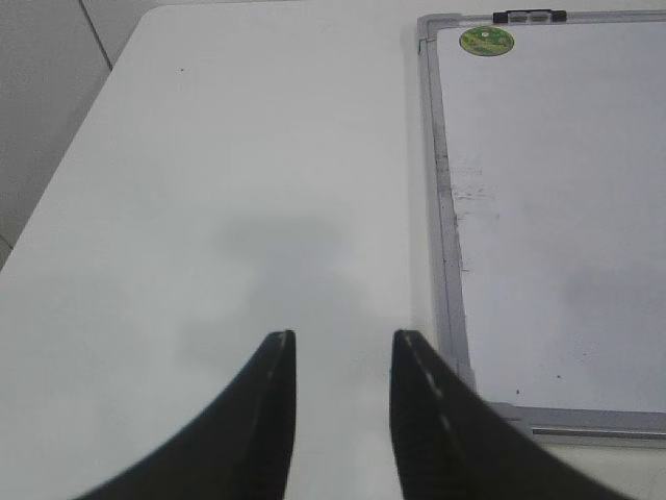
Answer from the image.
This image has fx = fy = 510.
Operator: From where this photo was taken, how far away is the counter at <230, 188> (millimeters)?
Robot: 443
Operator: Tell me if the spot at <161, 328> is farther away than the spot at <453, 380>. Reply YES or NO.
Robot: YES
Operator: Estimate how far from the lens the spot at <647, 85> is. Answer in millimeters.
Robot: 475
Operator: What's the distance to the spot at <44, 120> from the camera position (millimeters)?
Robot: 602
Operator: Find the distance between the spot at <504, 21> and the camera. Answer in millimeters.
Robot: 557
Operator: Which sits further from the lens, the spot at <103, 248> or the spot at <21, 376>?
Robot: spot at <103, 248>
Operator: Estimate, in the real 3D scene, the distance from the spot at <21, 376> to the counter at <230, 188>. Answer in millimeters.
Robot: 205
